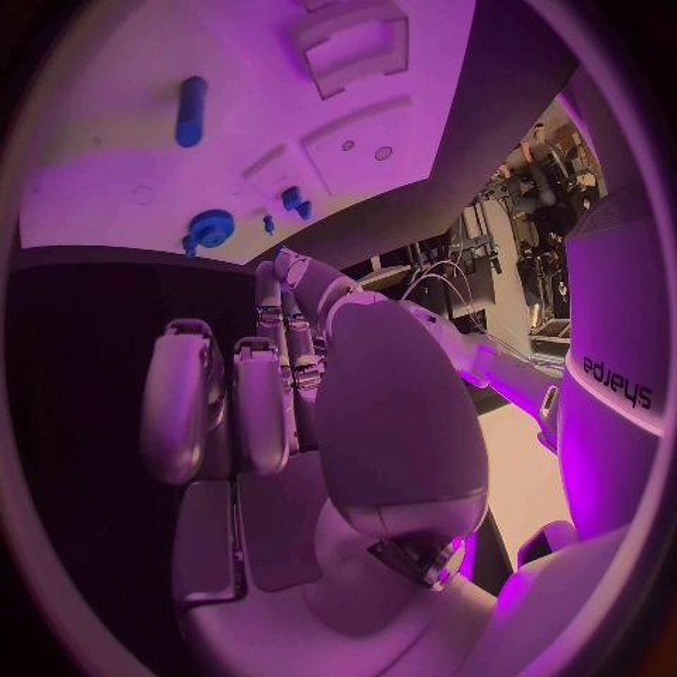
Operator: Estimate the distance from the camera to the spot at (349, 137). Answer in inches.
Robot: 5.9 inches
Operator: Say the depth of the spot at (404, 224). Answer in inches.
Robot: 17.9 inches
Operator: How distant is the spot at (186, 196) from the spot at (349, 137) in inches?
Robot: 6.9 inches
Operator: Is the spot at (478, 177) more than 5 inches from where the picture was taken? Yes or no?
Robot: yes
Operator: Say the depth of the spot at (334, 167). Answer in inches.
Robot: 7.4 inches
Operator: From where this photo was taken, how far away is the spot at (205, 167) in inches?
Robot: 4.9 inches
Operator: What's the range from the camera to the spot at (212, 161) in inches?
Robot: 4.9 inches
